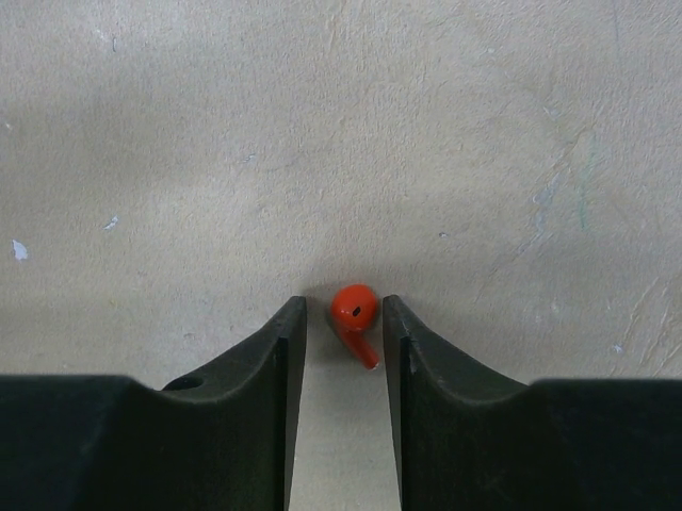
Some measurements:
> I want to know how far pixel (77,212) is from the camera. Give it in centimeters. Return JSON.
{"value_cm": 14.6}
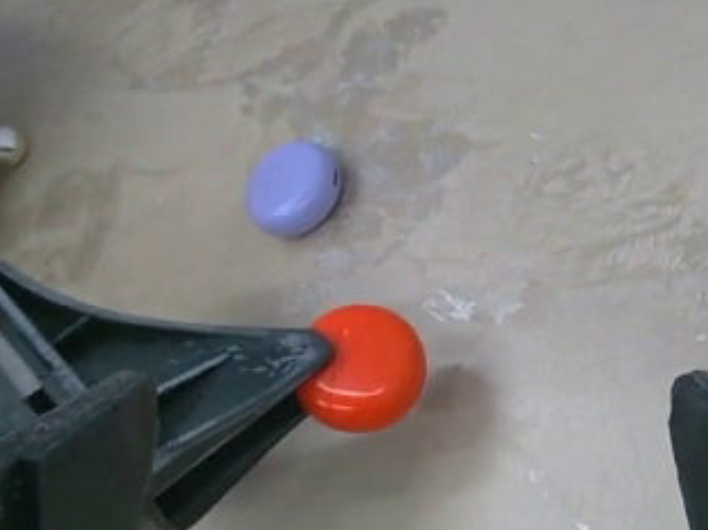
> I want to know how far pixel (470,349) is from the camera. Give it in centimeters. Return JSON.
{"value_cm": 35.3}
